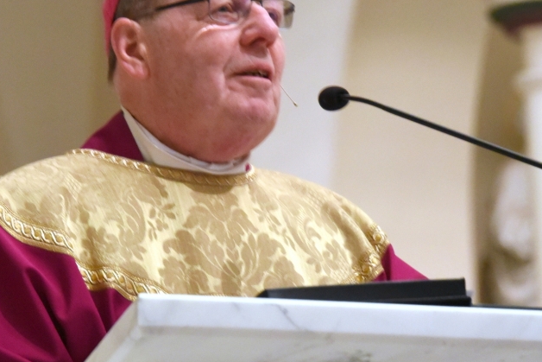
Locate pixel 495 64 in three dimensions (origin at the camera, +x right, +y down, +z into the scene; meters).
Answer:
(1.28, -0.66, 17.47)

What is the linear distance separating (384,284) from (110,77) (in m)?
2.65

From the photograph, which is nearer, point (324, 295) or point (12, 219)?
point (324, 295)

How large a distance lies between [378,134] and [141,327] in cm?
1070

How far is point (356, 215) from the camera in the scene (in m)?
6.48

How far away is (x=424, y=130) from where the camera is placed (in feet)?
46.3

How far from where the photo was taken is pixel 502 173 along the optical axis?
16174mm

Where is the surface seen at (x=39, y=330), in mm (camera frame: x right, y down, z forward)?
(-375, 241, 4968)

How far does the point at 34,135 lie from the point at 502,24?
12.7 ft

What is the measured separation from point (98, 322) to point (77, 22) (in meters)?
10.4

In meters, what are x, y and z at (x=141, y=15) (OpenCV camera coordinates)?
(-0.26, -0.33, 6.10)

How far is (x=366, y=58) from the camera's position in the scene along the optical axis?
1407 centimetres

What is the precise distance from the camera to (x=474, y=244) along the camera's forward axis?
16173 mm

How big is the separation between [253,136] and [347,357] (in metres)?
2.50

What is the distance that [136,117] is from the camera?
241 inches

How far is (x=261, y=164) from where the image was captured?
11.9 m

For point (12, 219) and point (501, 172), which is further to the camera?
point (501, 172)

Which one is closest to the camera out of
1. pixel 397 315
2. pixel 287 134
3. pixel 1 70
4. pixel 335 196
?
pixel 397 315

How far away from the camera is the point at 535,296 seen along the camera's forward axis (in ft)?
50.2

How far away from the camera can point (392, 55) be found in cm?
1409

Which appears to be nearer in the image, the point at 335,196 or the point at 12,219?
the point at 12,219

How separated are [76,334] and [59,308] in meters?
0.05

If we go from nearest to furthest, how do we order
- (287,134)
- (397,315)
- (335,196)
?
(397,315) < (335,196) < (287,134)
